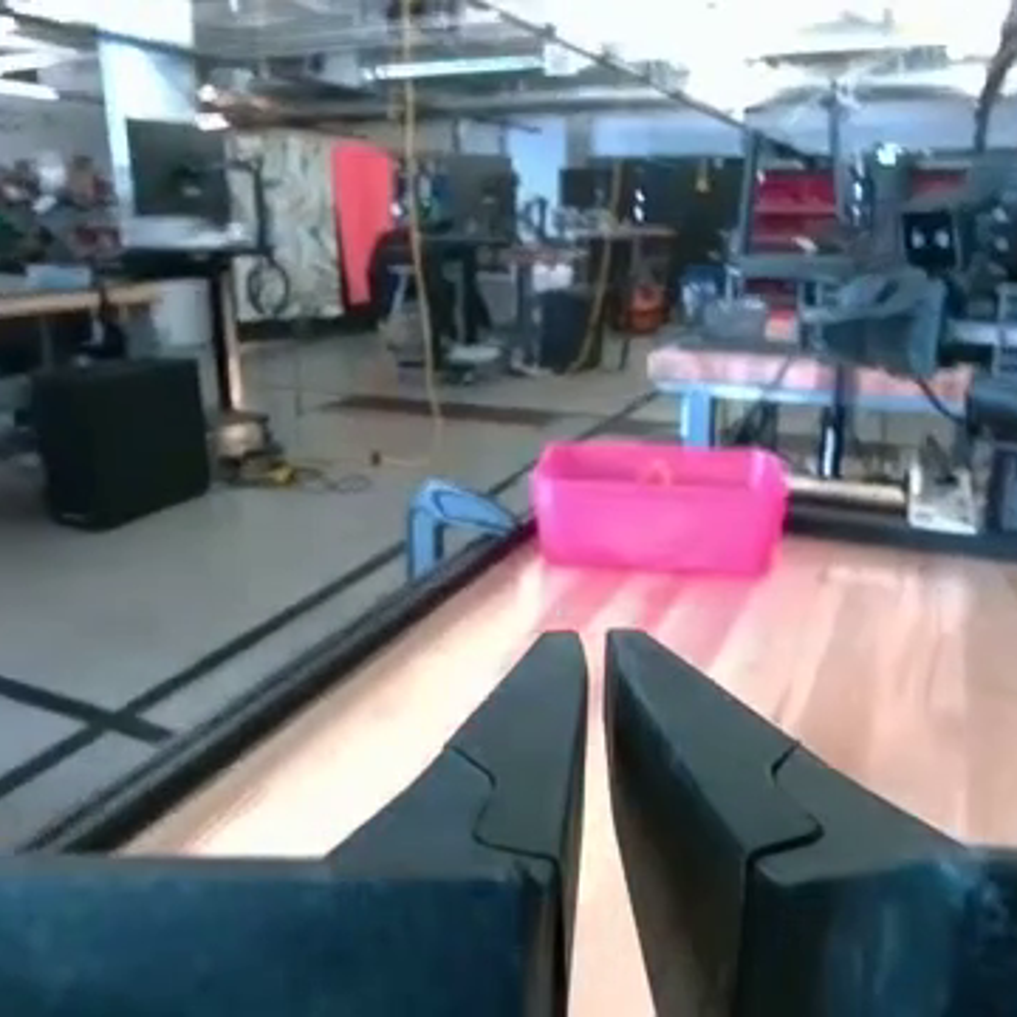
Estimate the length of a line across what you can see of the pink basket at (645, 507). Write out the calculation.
Actual size ≈ 17.7 cm
Edge pixels: (536, 499), (784, 515)
Size in pixels = √((784 − 536)² + (515 − 499)²) = 249 px
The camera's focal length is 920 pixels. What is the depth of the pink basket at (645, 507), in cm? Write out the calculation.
Distance from the camera = focal length × actual size / size in pixels = 920 × 17.7 / 249 = 65.4 cm
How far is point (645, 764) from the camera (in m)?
0.082
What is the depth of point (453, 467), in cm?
414.0
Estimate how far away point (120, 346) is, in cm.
375.2
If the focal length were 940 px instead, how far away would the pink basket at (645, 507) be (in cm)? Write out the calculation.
Distance from the camera = focal length × actual size / size in pixels = 940 × 17.7 / 249 = 66.8 cm
